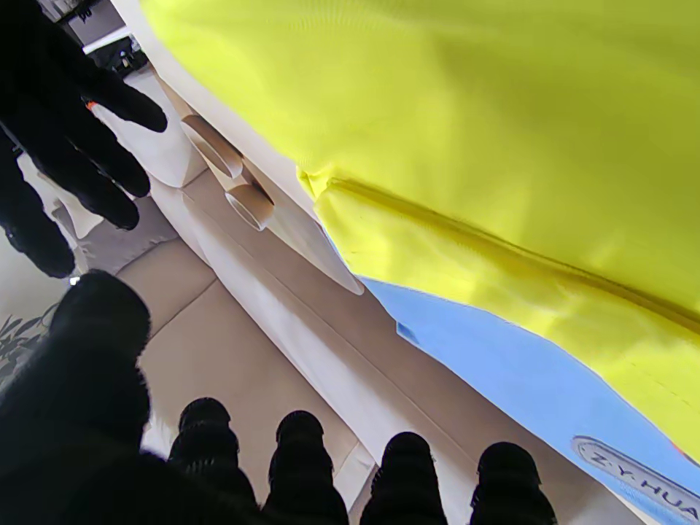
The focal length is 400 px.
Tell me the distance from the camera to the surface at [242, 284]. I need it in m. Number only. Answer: 0.673
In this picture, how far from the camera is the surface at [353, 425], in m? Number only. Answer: 0.519
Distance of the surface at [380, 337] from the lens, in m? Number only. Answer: 0.563
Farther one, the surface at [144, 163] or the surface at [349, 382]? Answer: surface at [144, 163]
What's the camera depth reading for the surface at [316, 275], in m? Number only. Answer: 0.647
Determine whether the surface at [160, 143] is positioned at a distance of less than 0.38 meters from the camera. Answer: no
